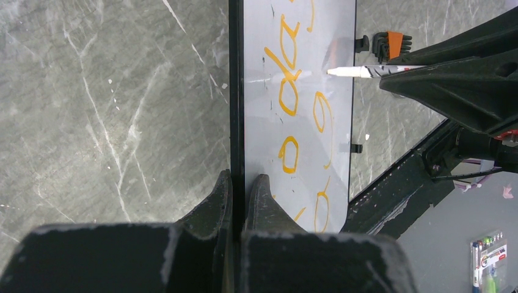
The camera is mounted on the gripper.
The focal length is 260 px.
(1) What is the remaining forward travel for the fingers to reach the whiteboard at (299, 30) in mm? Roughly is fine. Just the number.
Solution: 99
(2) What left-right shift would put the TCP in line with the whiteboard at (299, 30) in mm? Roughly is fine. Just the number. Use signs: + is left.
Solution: -34
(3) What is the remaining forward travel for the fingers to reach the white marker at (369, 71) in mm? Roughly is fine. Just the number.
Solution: 98
